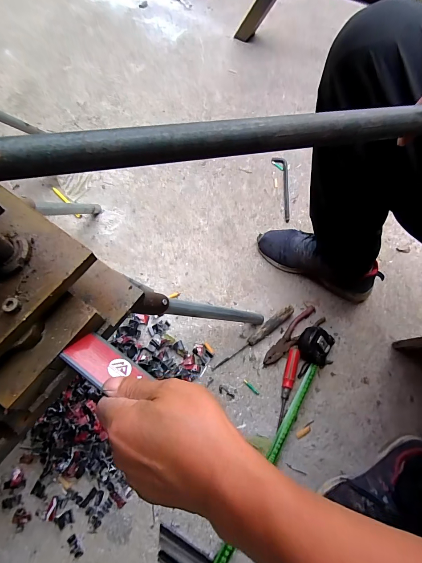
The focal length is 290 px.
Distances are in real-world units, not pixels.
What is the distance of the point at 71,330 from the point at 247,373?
1.434ft

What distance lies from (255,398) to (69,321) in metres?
0.446

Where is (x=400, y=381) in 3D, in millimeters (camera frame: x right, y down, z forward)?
(410, 217, 630)

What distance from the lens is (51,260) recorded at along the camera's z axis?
272 millimetres

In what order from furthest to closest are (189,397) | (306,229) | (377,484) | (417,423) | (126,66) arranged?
(126,66) → (306,229) → (417,423) → (377,484) → (189,397)

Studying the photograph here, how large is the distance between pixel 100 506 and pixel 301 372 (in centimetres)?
46.6

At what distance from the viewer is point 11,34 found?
1.156 metres

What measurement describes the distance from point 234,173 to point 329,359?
0.557 metres

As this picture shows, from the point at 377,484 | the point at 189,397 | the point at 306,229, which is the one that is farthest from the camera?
the point at 306,229

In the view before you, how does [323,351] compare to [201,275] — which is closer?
[323,351]

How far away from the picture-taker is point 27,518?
519 millimetres

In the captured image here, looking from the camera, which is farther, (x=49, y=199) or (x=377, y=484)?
(x=49, y=199)

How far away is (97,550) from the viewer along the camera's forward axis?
514 mm

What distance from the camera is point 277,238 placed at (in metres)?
0.711

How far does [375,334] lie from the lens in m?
0.669

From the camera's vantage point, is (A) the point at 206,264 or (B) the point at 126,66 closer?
(A) the point at 206,264

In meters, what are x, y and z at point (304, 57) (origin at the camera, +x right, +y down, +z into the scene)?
(0.331, -0.794, 1.033)

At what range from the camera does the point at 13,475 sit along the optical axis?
54.8 centimetres

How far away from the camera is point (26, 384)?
26.1 centimetres

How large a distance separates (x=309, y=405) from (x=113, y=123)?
940 mm

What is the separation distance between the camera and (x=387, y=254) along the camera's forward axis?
75.3cm

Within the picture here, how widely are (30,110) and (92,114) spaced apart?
0.201m

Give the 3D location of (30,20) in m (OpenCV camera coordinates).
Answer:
(-0.724, -1.049, 1.170)
